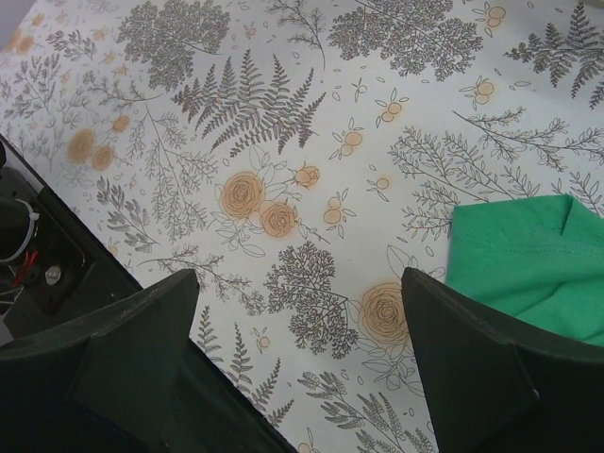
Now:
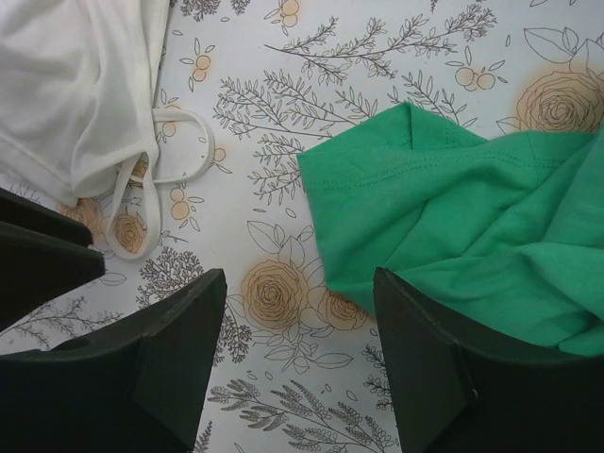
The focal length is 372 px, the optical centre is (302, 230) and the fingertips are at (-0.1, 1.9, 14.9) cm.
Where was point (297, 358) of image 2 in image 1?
[392, 375]
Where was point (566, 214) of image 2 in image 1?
out of view
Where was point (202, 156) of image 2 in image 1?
[367, 180]
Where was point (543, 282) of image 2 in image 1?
out of view
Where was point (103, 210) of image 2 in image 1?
[266, 194]
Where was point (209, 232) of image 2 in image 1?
[351, 242]
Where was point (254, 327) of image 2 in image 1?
[362, 334]
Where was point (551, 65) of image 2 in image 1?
out of view
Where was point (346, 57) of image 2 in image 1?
[523, 142]
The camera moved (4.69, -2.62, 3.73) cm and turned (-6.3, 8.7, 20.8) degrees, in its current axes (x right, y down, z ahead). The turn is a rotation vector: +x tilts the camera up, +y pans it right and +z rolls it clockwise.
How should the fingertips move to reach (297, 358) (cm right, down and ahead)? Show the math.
Same point in image 1: (392, 375)
Lens distortion: small
Corrected for the turn = (392, 375) rotated by (6.3, -8.7, -20.8) degrees = (368, 298)
Disparity in x = 368 - 297 = 71 px
Pixels from centre = 368 - 302 = 66 px
Depth = (focal length · move right - pixels from centre · move ahead) / disparity = (372 · 4.69 - 66 · 3.73) / 71 = (1744.68 - 246.18) / 71 = 1498.5 / 71 = 21.1 cm
Right of the camera = (x - centre x) · depth / focal length = (297 - 302) · 21.1 / 372 = -0.3 cm
Down from the camera = (y - centre y) · depth / focal length = (358 - 230) · 21.1 / 372 = 7.3 cm
From the fingertips = (right, down, depth) - fingertips = (-0.3, 7.3, 21.1) - (-0.1, 1.9, 14.9) = (-0.2, 5.4, 6.2) cm
Would closing now pinch that exact spot? no
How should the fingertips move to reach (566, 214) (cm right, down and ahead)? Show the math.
Same point in image 1: out of view, so can't triangulate
Depth by eye ≈ 14.0 cm
Right of the camera ≈ 10.1 cm
Down from the camera ≈ -0.6 cm
From the fingertips = (right, down, depth) - fingertips = (10.1, -0.6, 14.0) - (-0.1, 1.9, 14.9) = (10.2, -2.5, -0.9) cm
Would closing now pinch that exact spot? no
